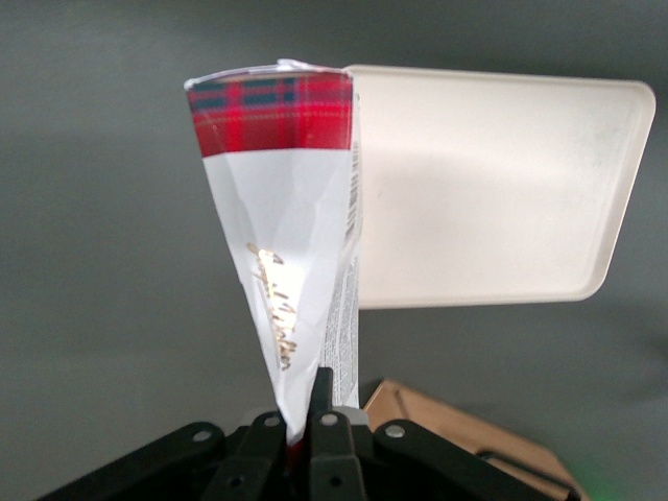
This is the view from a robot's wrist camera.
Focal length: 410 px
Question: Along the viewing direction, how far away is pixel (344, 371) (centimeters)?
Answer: About 17.9 centimeters.

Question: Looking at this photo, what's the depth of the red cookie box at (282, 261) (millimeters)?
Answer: About 107 millimeters.

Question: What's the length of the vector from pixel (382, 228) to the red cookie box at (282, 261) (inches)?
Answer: About 14.5 inches.

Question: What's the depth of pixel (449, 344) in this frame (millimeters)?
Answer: About 543 millimeters.

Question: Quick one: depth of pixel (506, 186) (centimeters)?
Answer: About 47.1 centimeters.

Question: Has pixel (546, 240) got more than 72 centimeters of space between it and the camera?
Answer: Nope.

